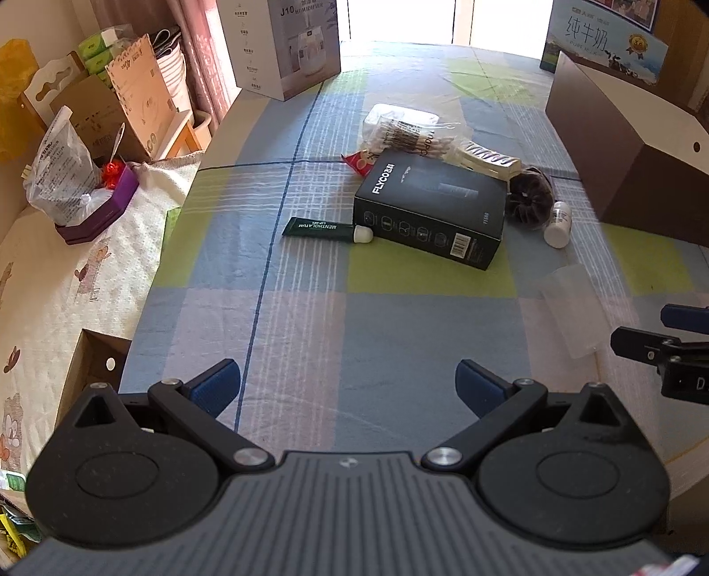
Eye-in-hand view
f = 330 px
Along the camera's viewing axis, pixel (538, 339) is 9 inches out.
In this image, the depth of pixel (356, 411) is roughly 9 inches.
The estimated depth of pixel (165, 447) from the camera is 2 inches.
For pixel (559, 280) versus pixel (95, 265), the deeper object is pixel (95, 265).
